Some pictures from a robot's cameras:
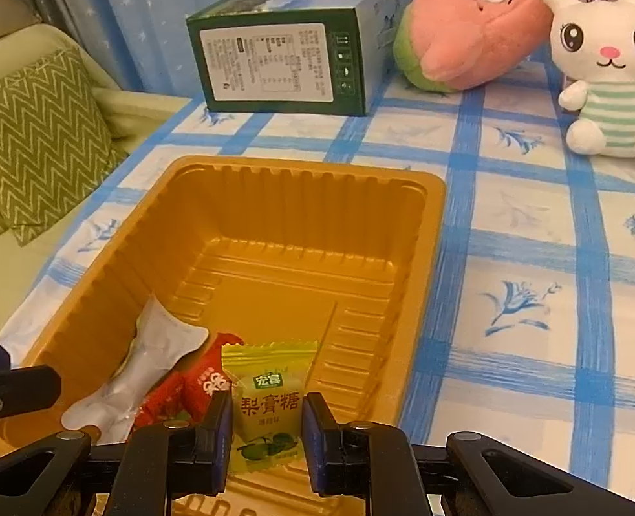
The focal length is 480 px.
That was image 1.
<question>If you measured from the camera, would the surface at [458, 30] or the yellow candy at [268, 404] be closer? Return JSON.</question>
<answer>{"value": "yellow candy at [268, 404]"}</answer>
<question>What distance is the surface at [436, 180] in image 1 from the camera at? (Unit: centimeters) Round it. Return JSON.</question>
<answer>{"value_cm": 33}</answer>
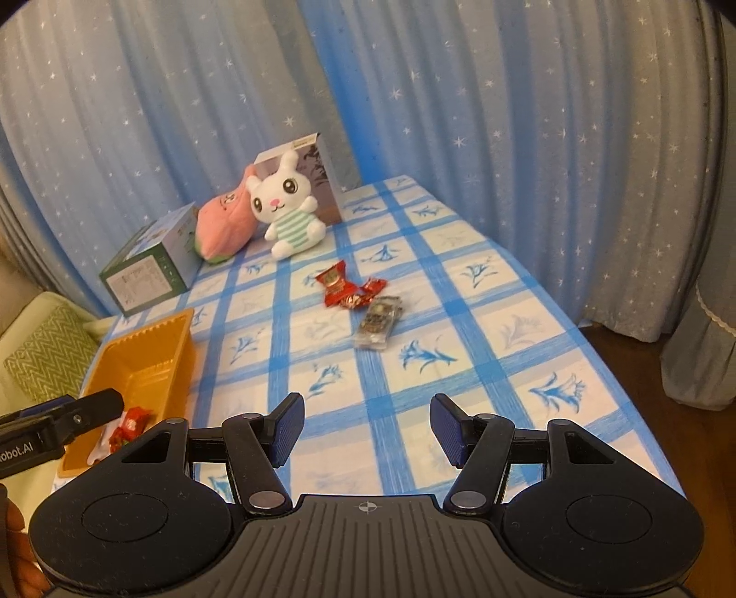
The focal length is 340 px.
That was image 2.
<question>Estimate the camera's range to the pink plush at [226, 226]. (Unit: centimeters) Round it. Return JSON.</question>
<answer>{"value_cm": 67}</answer>
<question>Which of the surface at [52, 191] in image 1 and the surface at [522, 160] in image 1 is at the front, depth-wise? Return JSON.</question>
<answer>{"value": "surface at [522, 160] in image 1"}</answer>
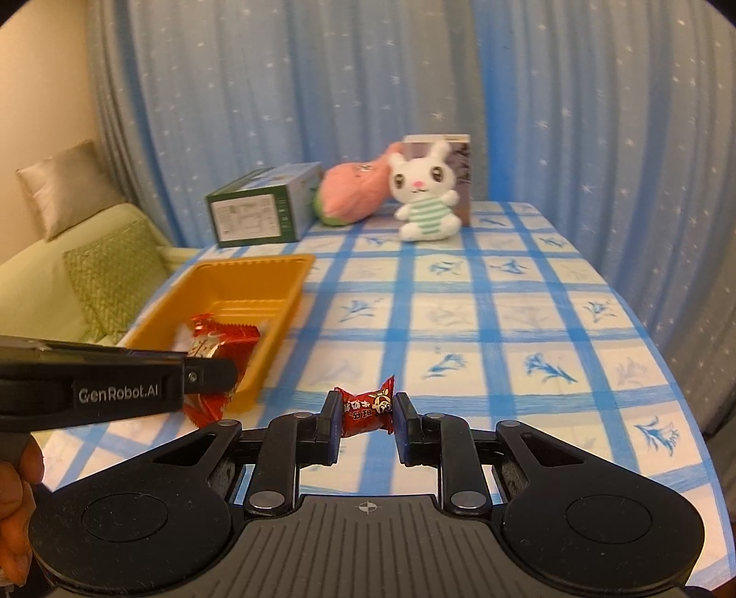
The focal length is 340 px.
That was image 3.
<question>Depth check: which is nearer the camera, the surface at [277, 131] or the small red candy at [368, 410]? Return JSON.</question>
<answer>{"value": "small red candy at [368, 410]"}</answer>
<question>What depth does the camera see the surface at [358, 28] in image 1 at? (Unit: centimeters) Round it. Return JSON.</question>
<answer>{"value_cm": 46}</answer>
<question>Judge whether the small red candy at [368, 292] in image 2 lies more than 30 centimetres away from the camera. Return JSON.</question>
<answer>{"value": true}</answer>
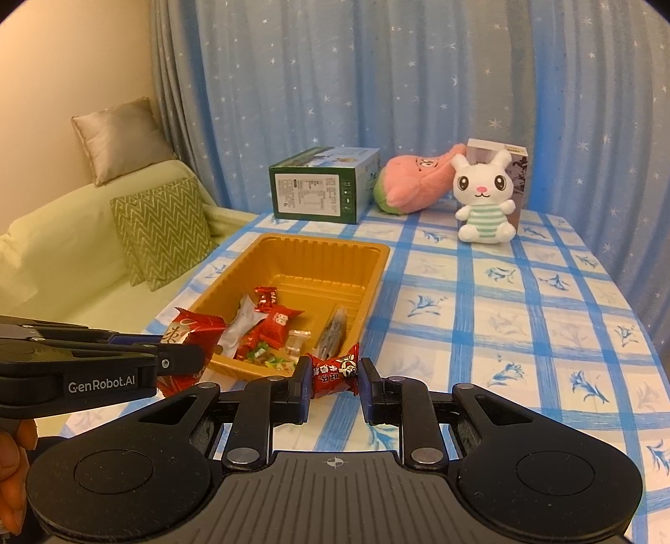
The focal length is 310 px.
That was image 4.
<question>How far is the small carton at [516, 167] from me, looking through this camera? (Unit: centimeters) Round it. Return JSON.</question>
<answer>{"value_cm": 55}</answer>
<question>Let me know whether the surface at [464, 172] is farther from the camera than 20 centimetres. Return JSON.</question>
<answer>{"value": true}</answer>
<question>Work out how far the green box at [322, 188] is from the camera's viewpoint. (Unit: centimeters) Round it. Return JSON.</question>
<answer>{"value_cm": 66}</answer>
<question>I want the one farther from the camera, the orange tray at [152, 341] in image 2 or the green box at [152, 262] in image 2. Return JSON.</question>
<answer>{"value": "green box"}</answer>
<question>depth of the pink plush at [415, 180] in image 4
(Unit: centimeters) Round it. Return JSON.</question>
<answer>{"value_cm": 66}</answer>
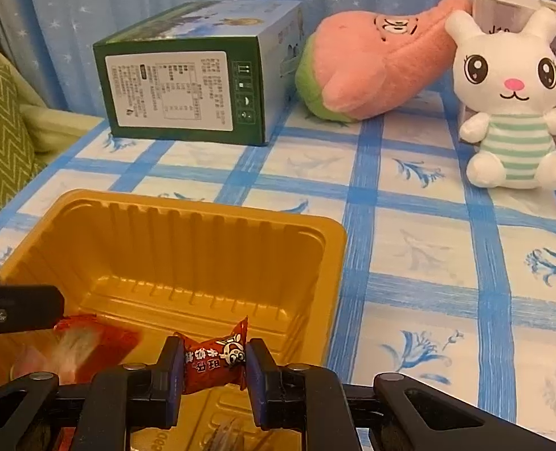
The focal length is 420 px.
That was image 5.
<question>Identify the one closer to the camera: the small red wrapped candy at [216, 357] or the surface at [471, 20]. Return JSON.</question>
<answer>{"value": "small red wrapped candy at [216, 357]"}</answer>
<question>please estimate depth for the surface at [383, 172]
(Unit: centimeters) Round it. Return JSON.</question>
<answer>{"value_cm": 43}</answer>
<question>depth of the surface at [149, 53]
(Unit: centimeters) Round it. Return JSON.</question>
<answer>{"value_cm": 43}</answer>
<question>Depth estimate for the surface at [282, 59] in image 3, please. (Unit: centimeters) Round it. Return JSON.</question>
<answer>{"value_cm": 78}</answer>
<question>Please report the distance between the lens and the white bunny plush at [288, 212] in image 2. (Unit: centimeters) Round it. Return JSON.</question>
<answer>{"value_cm": 60}</answer>
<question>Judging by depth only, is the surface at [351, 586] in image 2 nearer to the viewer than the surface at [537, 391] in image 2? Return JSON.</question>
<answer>{"value": true}</answer>
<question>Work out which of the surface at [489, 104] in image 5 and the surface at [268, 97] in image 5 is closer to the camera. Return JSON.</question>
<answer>{"value": "surface at [489, 104] in image 5"}</answer>
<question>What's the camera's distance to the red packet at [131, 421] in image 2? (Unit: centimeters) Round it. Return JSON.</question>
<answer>{"value_cm": 39}</answer>
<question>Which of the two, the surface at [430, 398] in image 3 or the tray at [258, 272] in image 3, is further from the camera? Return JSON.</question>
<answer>{"value": "tray at [258, 272] in image 3"}</answer>
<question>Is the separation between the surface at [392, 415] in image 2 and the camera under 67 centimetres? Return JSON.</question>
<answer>{"value": true}</answer>
